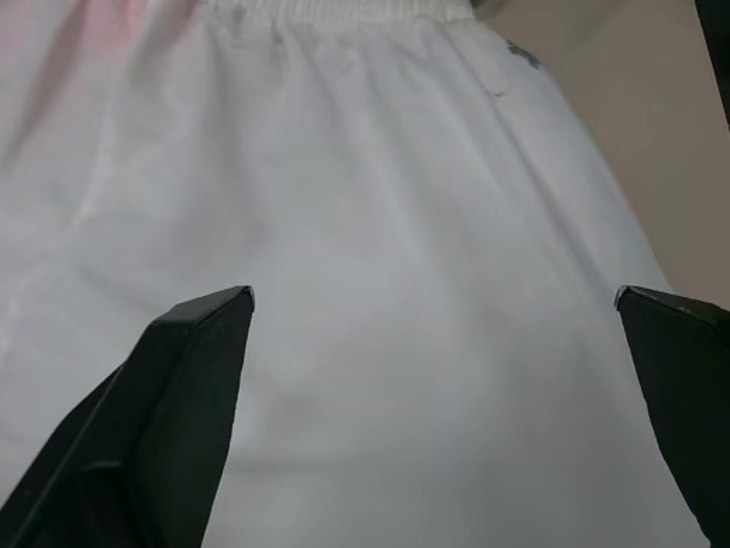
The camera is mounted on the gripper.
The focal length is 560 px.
From the camera's point of view, is the spot at pixel (438, 55) more than 40 centimetres away?
Nope.
Who is nearer to the camera, the spot at pixel (653, 297) or the spot at pixel (481, 485)?
spot at pixel (653, 297)
Estimate the camera's range to the spot at pixel (698, 275). Use cm. Leave out the unit.
18.2
Is the spot at pixel (485, 428) less than 6.5 centimetres out from the lens?
Nope.
Could you estimate how far the spot at pixel (572, 173) is from the camera? Use cm. Leave out the unit.
20.0
Estimate the distance that separates the spot at pixel (481, 485) and the spot at pixel (572, 173). Use cm. Leave out the unit.
11.6
